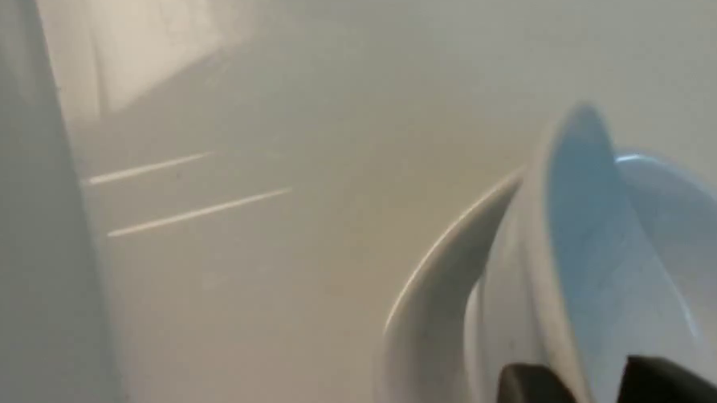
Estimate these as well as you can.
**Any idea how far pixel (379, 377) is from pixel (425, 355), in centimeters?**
1.6 centimeters

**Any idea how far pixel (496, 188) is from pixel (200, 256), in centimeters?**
10.1 centimeters

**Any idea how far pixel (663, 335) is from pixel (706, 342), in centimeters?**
1.6 centimeters

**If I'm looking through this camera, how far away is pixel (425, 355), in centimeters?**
22.9 centimeters

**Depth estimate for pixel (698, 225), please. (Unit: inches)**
9.2 inches

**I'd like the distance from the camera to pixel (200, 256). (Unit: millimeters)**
237 millimeters

